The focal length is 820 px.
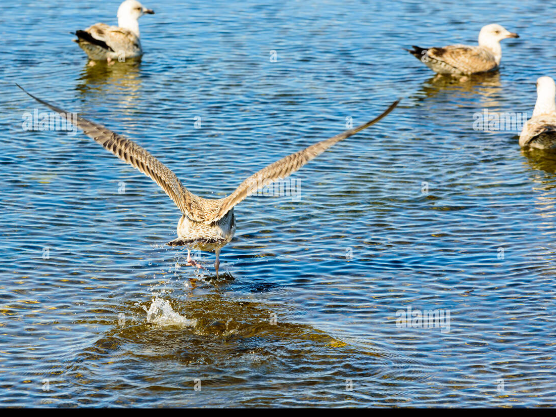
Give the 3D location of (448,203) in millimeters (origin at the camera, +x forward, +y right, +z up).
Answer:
(10973, 2272, 67)

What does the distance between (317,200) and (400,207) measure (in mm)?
1127

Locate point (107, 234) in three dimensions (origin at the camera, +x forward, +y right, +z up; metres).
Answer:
(10.00, -2.07, -0.31)

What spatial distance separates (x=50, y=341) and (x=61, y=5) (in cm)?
1433

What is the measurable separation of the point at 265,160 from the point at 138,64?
237 inches

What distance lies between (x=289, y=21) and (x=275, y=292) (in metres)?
11.5

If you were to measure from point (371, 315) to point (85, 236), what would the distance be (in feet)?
12.2

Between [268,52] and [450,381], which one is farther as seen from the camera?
[268,52]

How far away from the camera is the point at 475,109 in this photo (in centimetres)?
1465

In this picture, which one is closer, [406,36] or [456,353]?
[456,353]

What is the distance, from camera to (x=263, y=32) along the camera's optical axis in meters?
18.3

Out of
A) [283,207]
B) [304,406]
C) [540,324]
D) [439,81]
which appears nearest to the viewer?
[304,406]

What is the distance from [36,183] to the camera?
11.3 meters

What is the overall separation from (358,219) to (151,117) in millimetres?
4999

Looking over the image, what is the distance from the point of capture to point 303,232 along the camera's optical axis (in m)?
10.2

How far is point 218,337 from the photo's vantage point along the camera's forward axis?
7.84 m

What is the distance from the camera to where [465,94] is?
15.6m

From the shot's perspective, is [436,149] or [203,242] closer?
[203,242]

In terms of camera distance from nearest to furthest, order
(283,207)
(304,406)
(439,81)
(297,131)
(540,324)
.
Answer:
(304,406)
(540,324)
(283,207)
(297,131)
(439,81)

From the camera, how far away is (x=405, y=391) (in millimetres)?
6847

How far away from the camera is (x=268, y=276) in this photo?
360 inches

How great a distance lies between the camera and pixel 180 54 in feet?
56.6

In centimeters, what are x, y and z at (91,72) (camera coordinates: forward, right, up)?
(1657, -376, 275)
